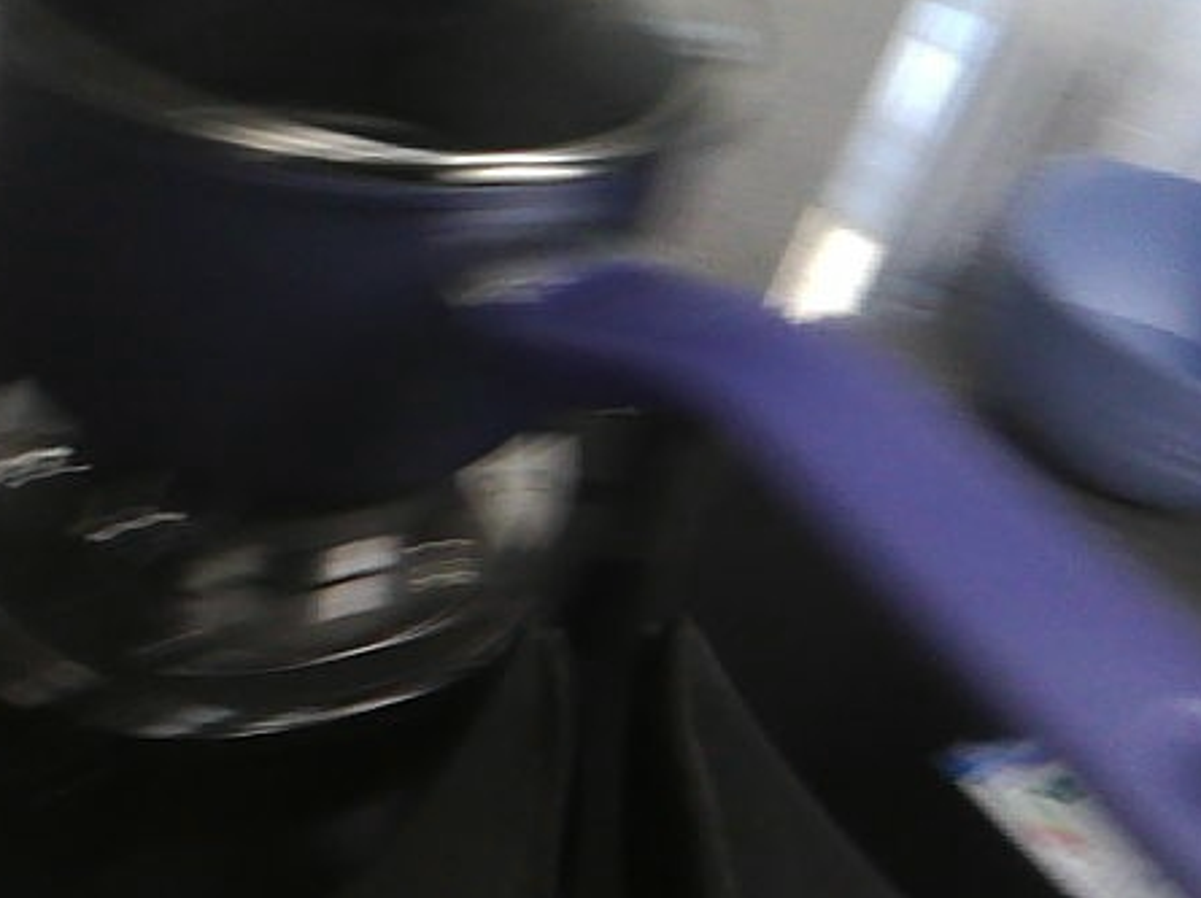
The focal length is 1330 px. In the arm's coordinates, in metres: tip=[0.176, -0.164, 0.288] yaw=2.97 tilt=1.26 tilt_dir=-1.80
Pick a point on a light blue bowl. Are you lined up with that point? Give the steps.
Light blue bowl: pixel (1167, 381)
Spot straight below the gripper: below the picture
Offset right in the picture ≈ 0.184 m
Offset up in the picture ≈ 0.221 m
Picture right, in the arm's axes = (cos(yaw), sin(yaw)) = (cos(2.97), sin(2.97)) = (-0.985, 0.171)
Picture up, in the arm's axes = (-sin(yaw), cos(yaw)) = (-0.171, -0.985)
Move = offset right × picture right + offset up × picture up = 0.184 × (-0.985, 0.171) + 0.221 × (-0.171, -0.985) = (-0.219, -0.186) m
Target = tip + move = (0.176, -0.164) + (-0.219, -0.186) = (-0.043, -0.350) m
Distance to move = √((-0.219)² + (-0.186)²) = 0.287 m
Lined up (within 0.02 m)? 0.287 ≥ 0.02, so no
